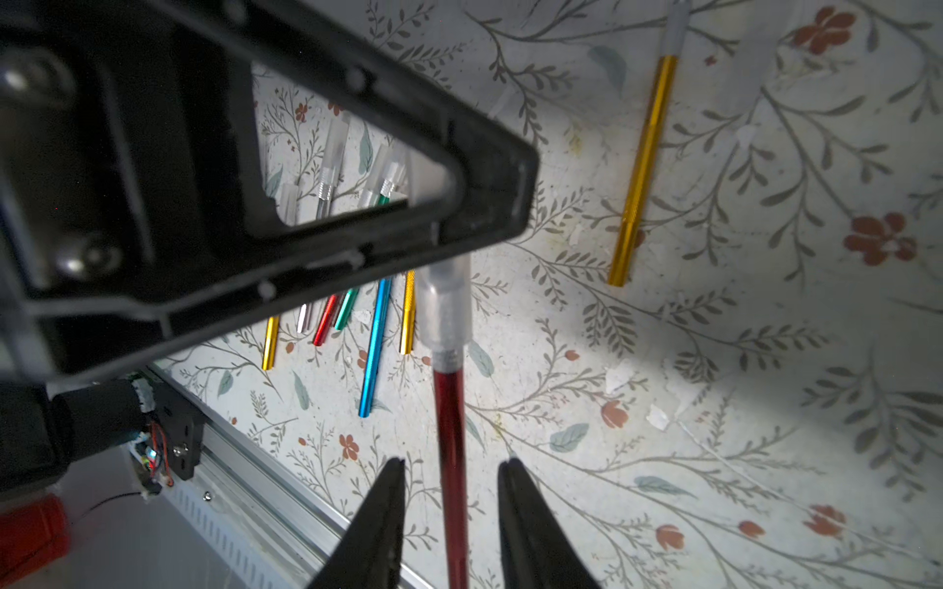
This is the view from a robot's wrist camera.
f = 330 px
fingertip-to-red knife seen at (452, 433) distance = 2.1 centimeters
